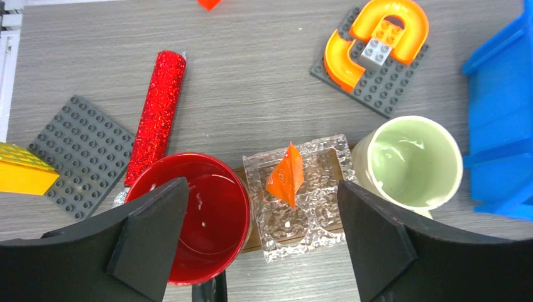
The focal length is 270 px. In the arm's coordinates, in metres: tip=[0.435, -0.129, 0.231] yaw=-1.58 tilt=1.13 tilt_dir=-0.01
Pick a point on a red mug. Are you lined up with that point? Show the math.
Red mug: at (215, 229)
Where the gripper would land, going straight down: (262, 201)
Error right in the image ≈ -0.056 m
Error up in the image ≈ -0.027 m
Image right, in the arm's axes = (cos(yaw), sin(yaw)) = (cos(-1.58), sin(-1.58)) = (-0.009, -1.000)
Image up, in the arm's axes = (-sin(yaw), cos(yaw)) = (1.000, -0.009)
Move = error right * image right + error up * image up = -0.056 * (-0.009, -1.000) + (-0.027) * (1.000, -0.009) = (-0.026, 0.056) m
Goal = tip + move = (0.435, -0.129) + (-0.026, 0.056) = (0.409, -0.073) m
Length of the move = sqrt((-0.026)^2 + 0.056^2) = 0.062 m
Lined up (within 0.02 m)? 0.062 >= 0.02, so no
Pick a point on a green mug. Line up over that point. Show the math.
Green mug: at (408, 158)
Where the gripper would land, going straight down: (262, 201)
Error right in the image ≈ 0.169 m
Error up in the image ≈ 0.053 m
Image right, in the arm's axes = (cos(yaw), sin(yaw)) = (cos(-1.58), sin(-1.58)) = (-0.009, -1.000)
Image up, in the arm's axes = (-sin(yaw), cos(yaw)) = (1.000, -0.009)
Move = error right * image right + error up * image up = 0.169 * (-0.009, -1.000) + 0.053 * (1.000, -0.009) = (0.051, -0.169) m
Goal = tip + move = (0.435, -0.129) + (0.051, -0.169) = (0.486, -0.298) m
Length of the move = sqrt(0.051^2 + (-0.169)^2) = 0.177 m
Lined up before the move (within 0.02 m)? 0.177 >= 0.02, so no
